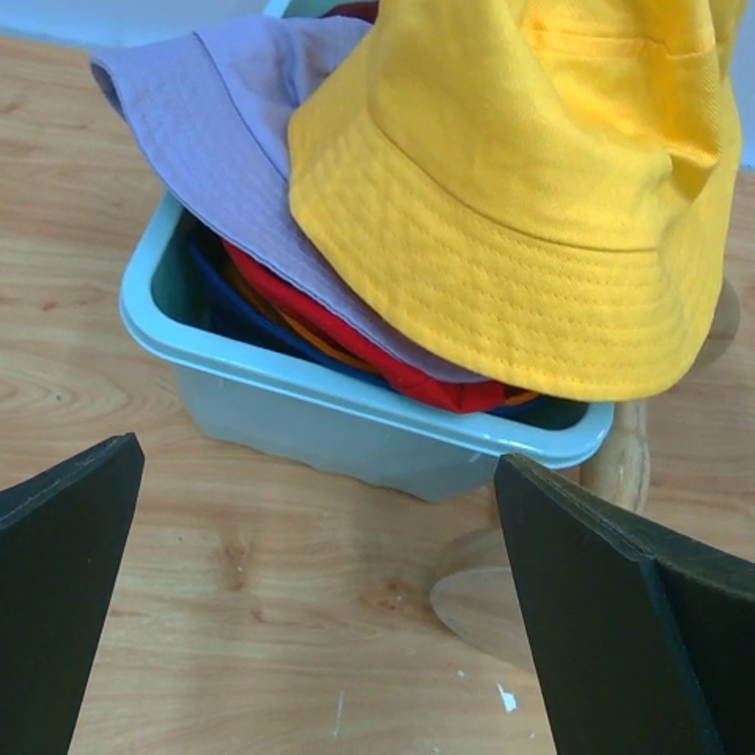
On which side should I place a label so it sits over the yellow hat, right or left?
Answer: right
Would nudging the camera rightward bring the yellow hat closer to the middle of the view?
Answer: yes
